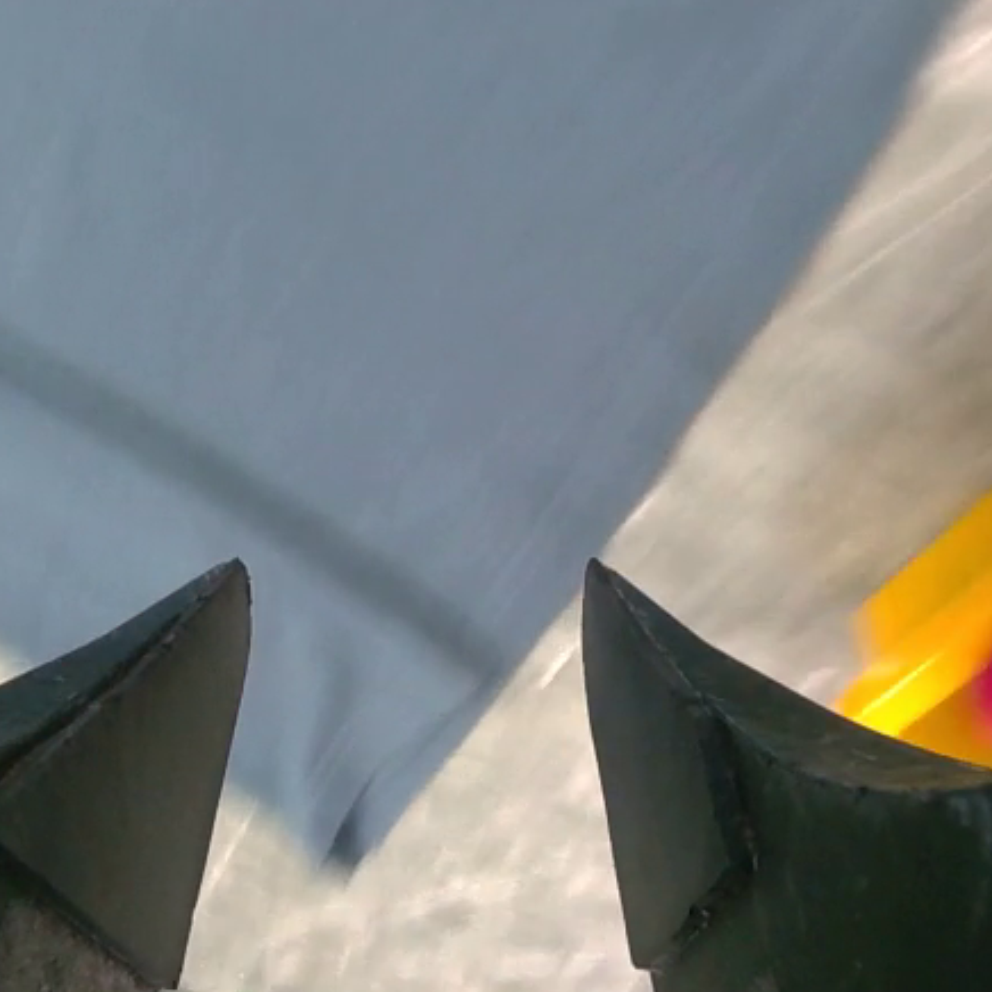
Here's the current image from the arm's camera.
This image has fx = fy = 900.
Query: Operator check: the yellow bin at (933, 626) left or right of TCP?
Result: right
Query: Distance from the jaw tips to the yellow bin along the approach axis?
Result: about 2.5 cm
